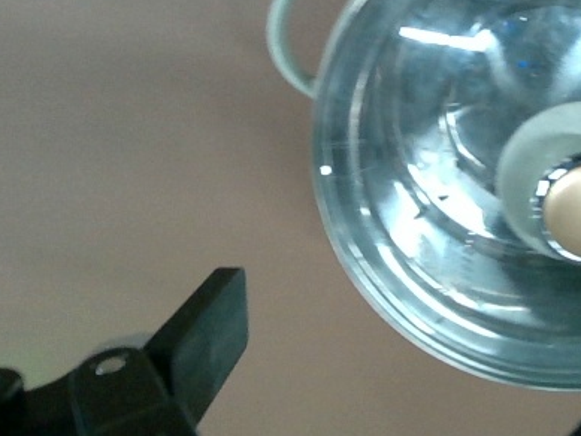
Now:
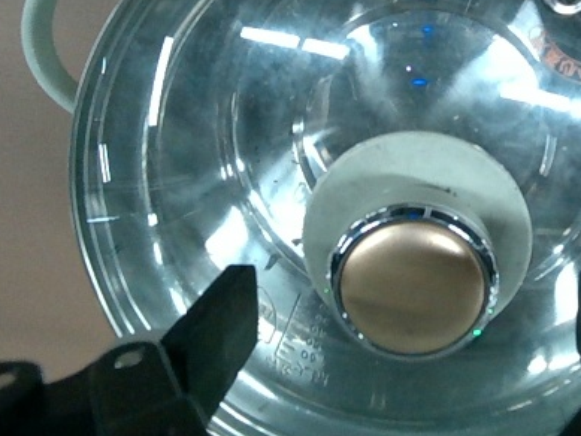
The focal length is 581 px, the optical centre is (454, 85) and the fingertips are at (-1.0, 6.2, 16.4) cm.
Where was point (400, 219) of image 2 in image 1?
out of view
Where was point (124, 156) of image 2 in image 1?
[346, 132]
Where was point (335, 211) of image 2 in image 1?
[528, 160]
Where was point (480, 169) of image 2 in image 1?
out of view
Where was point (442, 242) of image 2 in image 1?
out of view
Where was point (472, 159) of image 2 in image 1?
out of view
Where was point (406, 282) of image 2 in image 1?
out of view
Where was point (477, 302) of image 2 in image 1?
out of view
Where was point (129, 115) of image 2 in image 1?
[350, 100]
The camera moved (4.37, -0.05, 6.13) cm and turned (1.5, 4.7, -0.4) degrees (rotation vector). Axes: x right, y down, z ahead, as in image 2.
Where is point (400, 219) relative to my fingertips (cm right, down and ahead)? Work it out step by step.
Same point in image 1: out of view, so can't triangulate
Estimated depth ≈ 14.5 cm
Right of the camera = (x − centre x) × depth / focal length = (400 − 454) × 14.5 / 581 = -1.3 cm
Down from the camera = (y − centre y) × depth / focal length = (219 − 85) × 14.5 / 581 = 3.3 cm
From the fingertips = (right, down, depth) − fingertips = (-1.3, 3.3, 14.5) − (-1.0, 6.2, 16.4) = (-0.3, -2.9, -1.9) cm
Between the fingers? no
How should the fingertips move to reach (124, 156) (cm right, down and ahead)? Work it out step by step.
Same point in image 1: (346, 132)
Lens distortion: small
Without the rotation = (346, 132) rotated by (-1.5, -4.7, 0.4) degrees = (295, 147)
Disparity in x = 295 − 124 = 171 px
Pixels from centre = 295 − 454 = -159 px
Depth = (focal length × move right − pixels from centre × move ahead) / disparity = (581 × 4.37 − (-159) × 6.13) / 171 = (2538.97 − (-974.67)) / 171 = 3513.64 / 171 = 20.5 cm
Right of the camera = (x − centre x) × depth / focal length = (124 − 454) × 20.5 / 581 = -11.6 cm
Down from the camera = (y − centre y) × depth / focal length = (156 − 85) × 20.5 / 581 = 2.5 cm
From the fingertips = (right, down, depth) − fingertips = (-11.6, 2.5, 20.5) − (-1.0, 6.2, 16.4) = (-10.6, -3.7, 4.1) cm
Between the fingers? no
